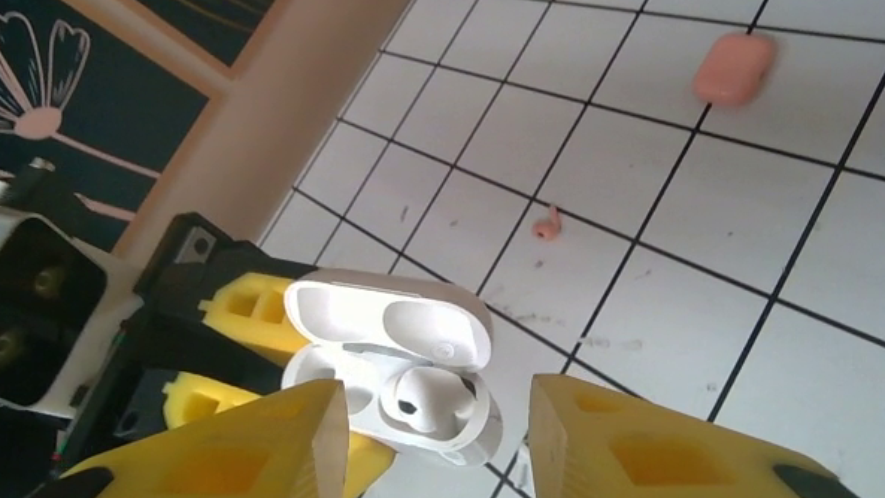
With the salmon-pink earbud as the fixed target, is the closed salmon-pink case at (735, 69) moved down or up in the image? down
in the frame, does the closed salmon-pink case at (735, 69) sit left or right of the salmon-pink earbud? right
